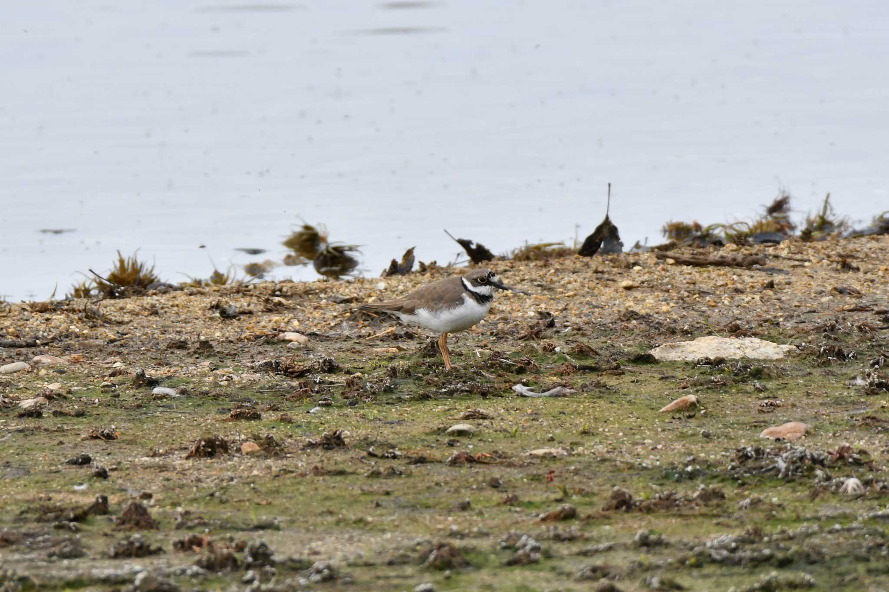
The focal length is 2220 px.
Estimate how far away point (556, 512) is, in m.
8.40
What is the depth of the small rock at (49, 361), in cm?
1376.6
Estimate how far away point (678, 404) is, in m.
11.43
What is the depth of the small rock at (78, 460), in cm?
1005.5
